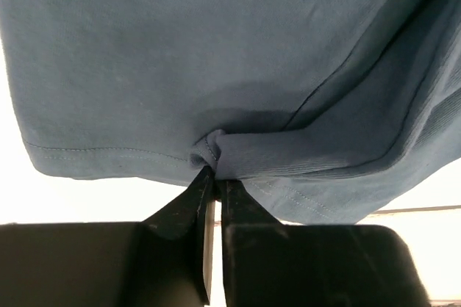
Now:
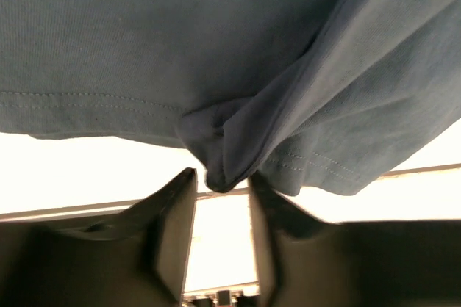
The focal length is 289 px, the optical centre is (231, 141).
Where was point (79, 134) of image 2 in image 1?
[106, 176]
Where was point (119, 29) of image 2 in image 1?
[141, 109]
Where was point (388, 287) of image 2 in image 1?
on the gripper
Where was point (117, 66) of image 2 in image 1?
[138, 131]
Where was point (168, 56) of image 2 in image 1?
[178, 125]
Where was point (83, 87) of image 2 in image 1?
[112, 144]
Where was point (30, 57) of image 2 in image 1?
[75, 125]
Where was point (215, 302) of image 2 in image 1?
out of view
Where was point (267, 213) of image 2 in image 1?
on the gripper
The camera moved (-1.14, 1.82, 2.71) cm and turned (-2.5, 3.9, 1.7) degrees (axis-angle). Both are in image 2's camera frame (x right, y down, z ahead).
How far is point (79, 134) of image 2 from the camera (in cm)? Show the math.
In image 1: (106, 176)
Lens distortion: small
Corrected for the turn = (106, 176) rotated by (2.5, -3.9, -1.7) degrees = (84, 168)
Shift in y = 168 - 134 = 34 px
Pixels from centre = 168 - 141 = 27 px
Depth = (focal length * move down - pixels from centre * move ahead) / shift = (289 * 1.82 - 27 * 2.71) / 34 = (525.98 - 73.17) / 34 = 452.81 / 34 = 13.3 cm
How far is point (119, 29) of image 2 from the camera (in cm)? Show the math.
In image 1: (141, 109)
Lens distortion: small
Corrected for the turn = (141, 109) rotated by (2.5, -3.9, -1.7) degrees = (117, 98)
Shift in y = 98 - 29 = 69 px
Pixels from centre = 98 - 141 = -43 px
Depth = (focal length * move down - pixels from centre * move ahead) / shift = (289 * 1.82 - (-43) * 2.71) / 69 = (525.98 - (-116.53)) / 69 = 642.51 / 69 = 9.3 cm
